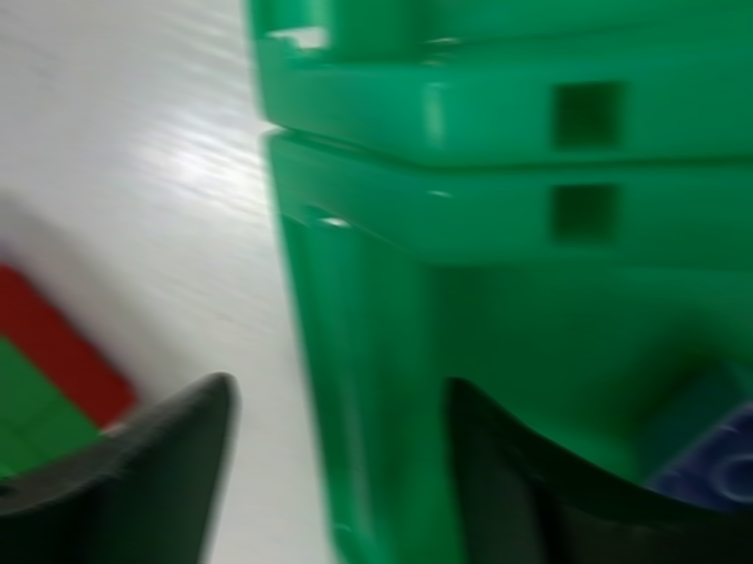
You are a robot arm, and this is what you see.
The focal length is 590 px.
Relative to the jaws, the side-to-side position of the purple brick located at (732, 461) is 79 mm to the right.
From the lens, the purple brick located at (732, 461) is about 114 mm away.
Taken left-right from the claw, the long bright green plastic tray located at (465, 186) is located 19 mm to the right.
